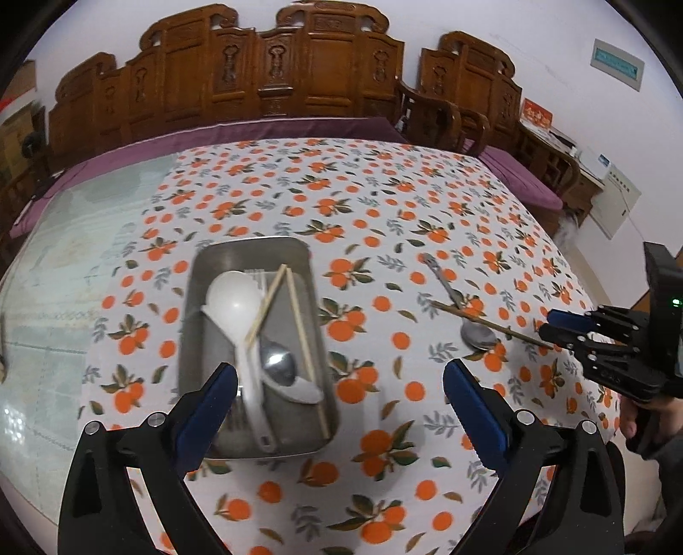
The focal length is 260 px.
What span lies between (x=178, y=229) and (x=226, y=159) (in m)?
0.241

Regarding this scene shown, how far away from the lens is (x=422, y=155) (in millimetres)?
595

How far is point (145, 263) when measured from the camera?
293 millimetres

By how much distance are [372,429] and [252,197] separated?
1.235 feet

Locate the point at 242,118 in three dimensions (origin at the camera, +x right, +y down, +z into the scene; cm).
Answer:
(-45.9, -80.1, 96.6)

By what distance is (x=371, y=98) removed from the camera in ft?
3.300

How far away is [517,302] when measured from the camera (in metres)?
0.325

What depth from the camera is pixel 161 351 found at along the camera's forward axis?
22.7 centimetres

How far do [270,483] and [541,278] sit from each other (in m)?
0.494

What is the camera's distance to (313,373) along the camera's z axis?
0.237 meters

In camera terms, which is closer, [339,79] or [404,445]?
[404,445]

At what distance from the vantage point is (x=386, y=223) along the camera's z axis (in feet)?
1.276

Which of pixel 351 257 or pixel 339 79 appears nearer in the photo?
pixel 351 257

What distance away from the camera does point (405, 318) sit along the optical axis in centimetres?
29.0

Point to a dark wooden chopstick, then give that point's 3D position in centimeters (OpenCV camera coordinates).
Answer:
(490, 324), at (19.0, 4.3, 29.4)

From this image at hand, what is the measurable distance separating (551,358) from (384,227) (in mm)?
319

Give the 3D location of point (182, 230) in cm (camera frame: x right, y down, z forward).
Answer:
(-24.0, -9.0, 33.7)
